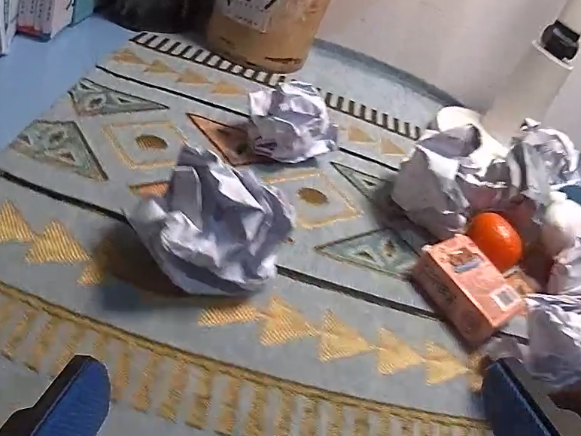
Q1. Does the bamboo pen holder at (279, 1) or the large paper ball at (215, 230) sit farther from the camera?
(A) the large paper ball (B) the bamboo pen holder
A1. B

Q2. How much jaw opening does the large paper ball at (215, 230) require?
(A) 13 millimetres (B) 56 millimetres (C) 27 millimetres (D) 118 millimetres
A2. B

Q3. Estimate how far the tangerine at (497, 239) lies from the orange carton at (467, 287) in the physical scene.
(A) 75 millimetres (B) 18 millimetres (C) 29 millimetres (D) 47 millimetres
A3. D

